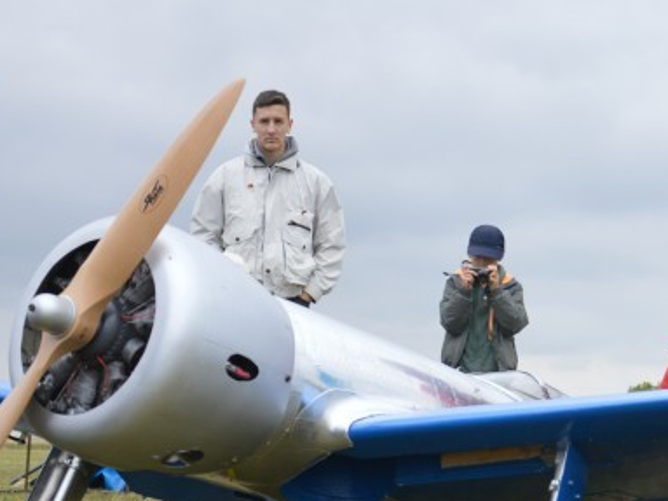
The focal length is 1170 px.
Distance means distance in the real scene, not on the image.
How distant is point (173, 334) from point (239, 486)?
0.73 metres

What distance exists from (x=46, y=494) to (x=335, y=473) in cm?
112

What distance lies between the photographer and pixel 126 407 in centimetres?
323

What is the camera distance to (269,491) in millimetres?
3685

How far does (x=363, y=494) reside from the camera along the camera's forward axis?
3.61 metres

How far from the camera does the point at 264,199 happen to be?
739 cm

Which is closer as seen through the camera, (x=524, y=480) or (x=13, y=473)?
(x=524, y=480)

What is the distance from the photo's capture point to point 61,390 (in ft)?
11.6

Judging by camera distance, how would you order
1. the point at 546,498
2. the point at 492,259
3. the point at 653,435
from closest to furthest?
the point at 653,435 → the point at 546,498 → the point at 492,259

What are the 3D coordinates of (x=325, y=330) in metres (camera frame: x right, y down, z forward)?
(-0.02, 0.25, 3.68)

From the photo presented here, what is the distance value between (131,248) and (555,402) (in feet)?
4.10

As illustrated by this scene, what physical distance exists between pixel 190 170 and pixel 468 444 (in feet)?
3.75

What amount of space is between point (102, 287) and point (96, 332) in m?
0.15

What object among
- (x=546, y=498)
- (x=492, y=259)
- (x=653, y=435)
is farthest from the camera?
(x=492, y=259)

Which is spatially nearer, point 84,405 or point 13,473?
point 84,405

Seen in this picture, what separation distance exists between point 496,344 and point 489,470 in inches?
206

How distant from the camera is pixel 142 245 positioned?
132 inches

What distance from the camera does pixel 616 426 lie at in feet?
9.77

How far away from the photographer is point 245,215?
7.38m

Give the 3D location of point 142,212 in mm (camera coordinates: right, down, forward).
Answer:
(-527, -108, 3355)

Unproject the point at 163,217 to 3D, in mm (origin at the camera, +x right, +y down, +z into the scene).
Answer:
(-472, -94, 3374)

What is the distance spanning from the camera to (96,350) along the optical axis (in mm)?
3475

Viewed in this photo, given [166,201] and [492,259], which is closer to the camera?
[166,201]
